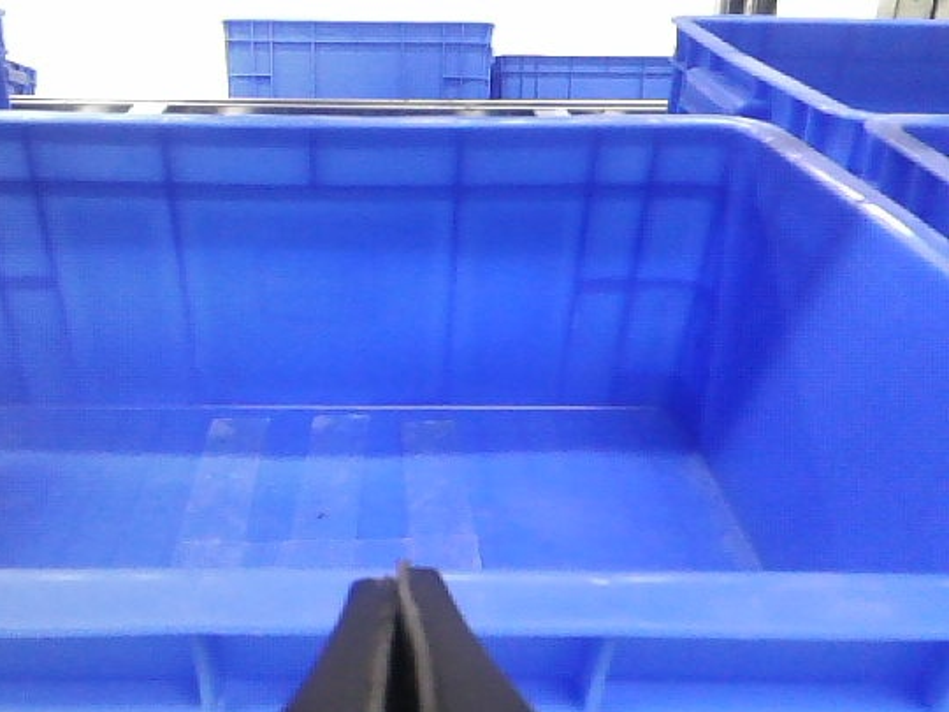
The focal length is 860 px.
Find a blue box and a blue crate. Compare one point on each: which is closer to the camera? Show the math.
Blue box: at (763, 74), depth ≈ 52.4 cm
Blue crate: at (287, 60), depth ≈ 142.1 cm
Depths: 52.4 < 142.1
Closer to the camera: blue box
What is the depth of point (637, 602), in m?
0.142
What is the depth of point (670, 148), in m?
0.415
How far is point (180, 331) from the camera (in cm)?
46.0
